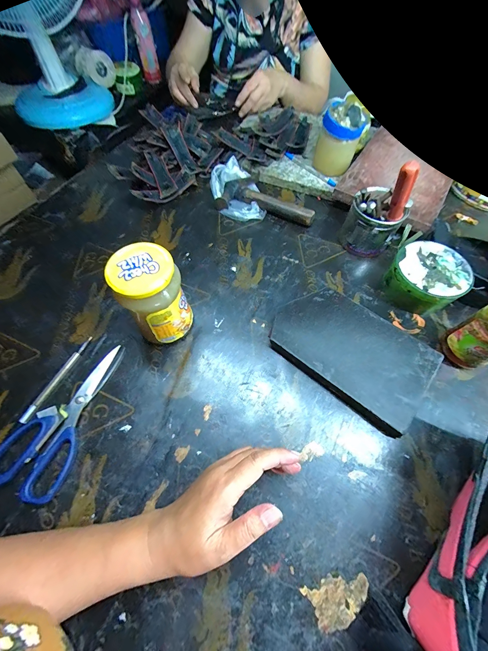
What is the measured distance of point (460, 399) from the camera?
35.2cm

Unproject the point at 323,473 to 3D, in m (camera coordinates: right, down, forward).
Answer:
(0.093, 0.174, 0.313)

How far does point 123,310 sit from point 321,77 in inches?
34.72

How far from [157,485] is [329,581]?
0.202 metres

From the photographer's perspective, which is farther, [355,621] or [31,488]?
[31,488]

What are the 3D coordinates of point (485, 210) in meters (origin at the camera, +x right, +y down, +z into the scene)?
(0.470, -0.225, 0.514)

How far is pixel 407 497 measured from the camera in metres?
0.304

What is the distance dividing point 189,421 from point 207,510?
118 millimetres

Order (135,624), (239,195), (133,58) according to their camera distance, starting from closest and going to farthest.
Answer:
(135,624), (239,195), (133,58)

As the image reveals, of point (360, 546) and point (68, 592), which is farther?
point (360, 546)

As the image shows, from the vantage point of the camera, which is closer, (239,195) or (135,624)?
(135,624)

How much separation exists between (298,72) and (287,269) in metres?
0.721

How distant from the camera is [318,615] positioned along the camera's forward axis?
0.257 meters

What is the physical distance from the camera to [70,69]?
81.3cm

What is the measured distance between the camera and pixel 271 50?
71.1cm

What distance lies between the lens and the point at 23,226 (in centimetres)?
48.7

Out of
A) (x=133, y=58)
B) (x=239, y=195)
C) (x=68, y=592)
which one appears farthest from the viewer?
(x=133, y=58)

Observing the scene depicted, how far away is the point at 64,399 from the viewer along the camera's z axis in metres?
0.343

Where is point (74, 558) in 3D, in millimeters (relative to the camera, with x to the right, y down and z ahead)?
(-148, 202, 230)

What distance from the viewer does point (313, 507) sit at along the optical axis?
29.8 centimetres

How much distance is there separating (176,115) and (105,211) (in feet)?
1.060

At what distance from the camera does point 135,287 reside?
27.3 cm
